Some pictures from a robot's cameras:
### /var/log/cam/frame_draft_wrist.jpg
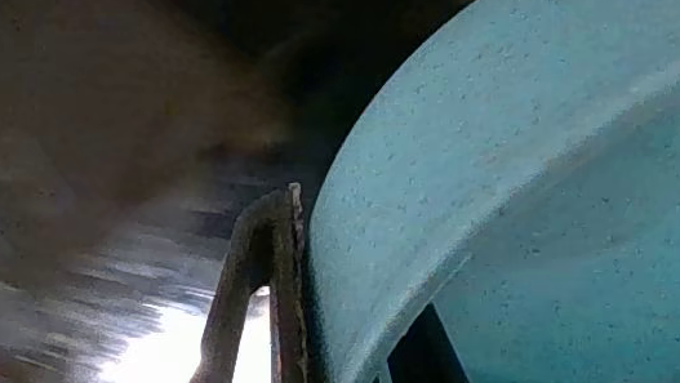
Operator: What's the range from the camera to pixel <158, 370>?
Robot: 254mm
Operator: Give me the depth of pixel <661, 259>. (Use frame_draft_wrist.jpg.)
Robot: 155mm
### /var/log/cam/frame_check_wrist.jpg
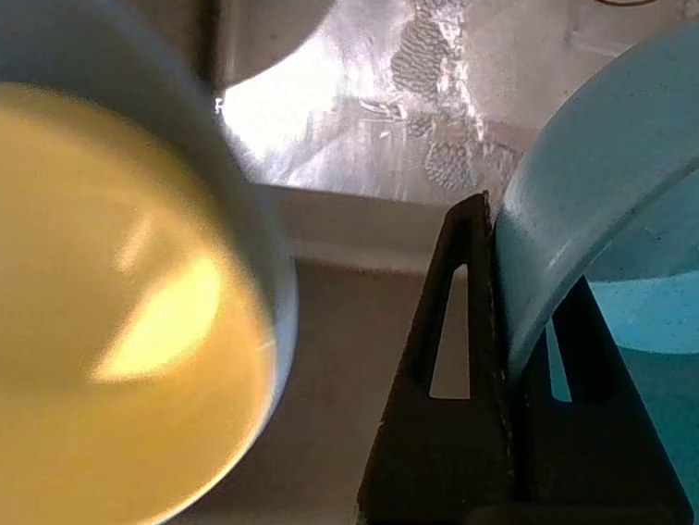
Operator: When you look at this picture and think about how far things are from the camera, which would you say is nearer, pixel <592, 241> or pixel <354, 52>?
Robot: pixel <592, 241>
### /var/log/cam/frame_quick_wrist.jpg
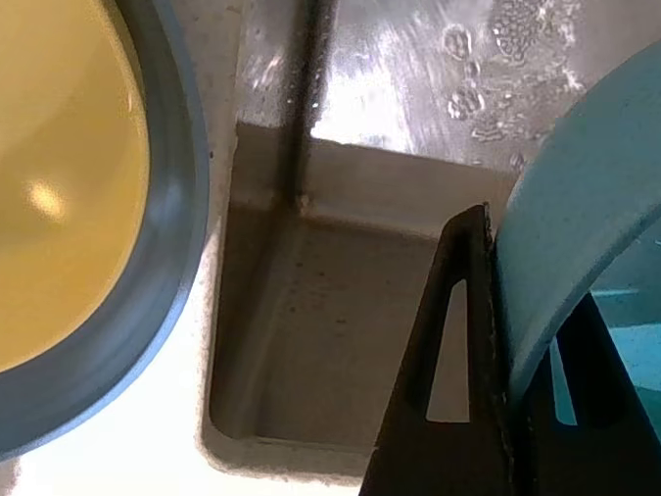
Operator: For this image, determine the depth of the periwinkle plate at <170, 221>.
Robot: 170mm
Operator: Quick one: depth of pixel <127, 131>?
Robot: 161mm
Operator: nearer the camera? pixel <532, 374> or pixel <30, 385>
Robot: pixel <532, 374>
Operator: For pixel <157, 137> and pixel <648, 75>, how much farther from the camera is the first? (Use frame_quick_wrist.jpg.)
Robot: 72mm
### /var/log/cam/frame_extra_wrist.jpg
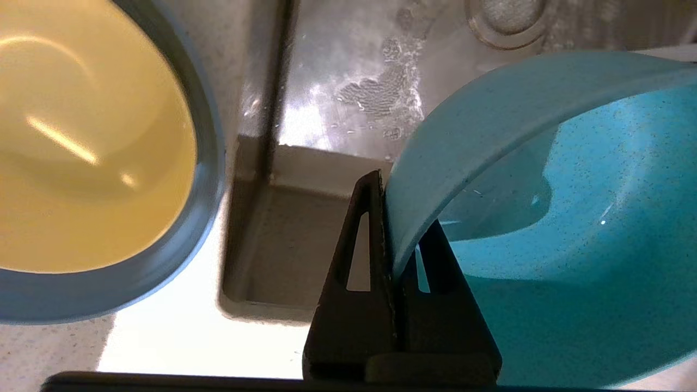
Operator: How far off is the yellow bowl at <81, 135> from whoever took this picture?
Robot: 165mm
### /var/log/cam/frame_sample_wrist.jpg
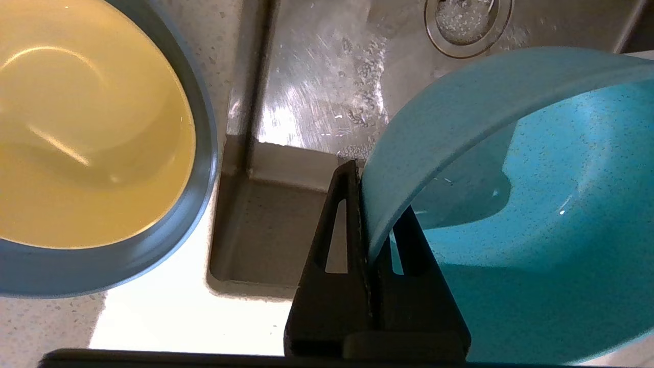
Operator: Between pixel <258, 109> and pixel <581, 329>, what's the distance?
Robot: 369mm
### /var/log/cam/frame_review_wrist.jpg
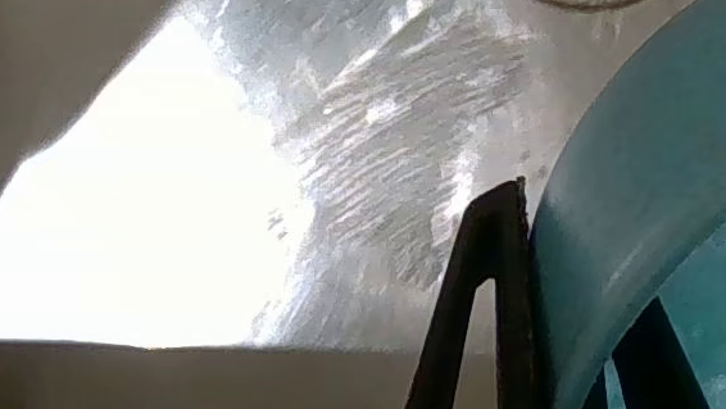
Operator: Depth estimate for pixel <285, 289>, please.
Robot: 345mm
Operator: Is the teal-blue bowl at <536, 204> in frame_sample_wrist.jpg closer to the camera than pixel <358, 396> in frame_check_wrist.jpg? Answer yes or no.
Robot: yes
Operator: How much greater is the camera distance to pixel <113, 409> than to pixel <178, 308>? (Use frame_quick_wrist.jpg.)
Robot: 50mm
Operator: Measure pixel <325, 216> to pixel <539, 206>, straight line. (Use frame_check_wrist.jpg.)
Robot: 326mm
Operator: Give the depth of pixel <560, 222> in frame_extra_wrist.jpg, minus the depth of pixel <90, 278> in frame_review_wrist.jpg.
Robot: -169mm
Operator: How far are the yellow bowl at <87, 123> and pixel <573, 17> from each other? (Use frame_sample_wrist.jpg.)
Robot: 551mm
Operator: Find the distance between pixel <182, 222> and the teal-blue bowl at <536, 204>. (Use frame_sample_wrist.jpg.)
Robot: 184mm
